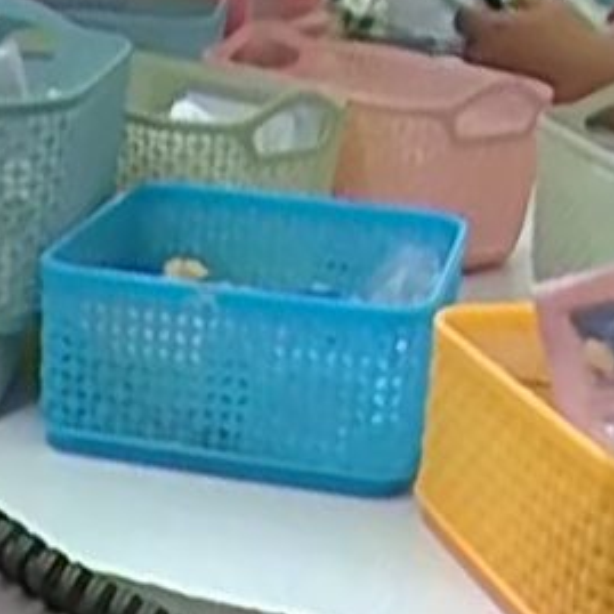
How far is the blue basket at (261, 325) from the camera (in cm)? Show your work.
Opposite edges: (40, 298), (456, 298)
True size: about 14.7 cm
Size in the image = 456 - 40 = 416 px
Focal length: about 1640 px
Distance = focal length * true size / size in the image = 1640 * 14.7 / 416 = 58.0 cm
